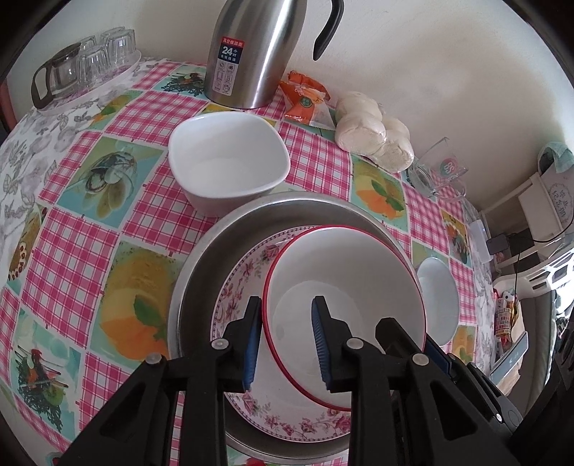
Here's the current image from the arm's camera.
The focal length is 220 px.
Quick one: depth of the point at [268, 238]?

166 millimeters

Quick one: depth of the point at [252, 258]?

160 millimeters

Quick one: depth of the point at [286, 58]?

244 millimeters

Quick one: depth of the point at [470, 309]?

324 millimeters

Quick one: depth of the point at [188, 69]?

298 millimeters

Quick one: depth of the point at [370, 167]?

338 millimeters

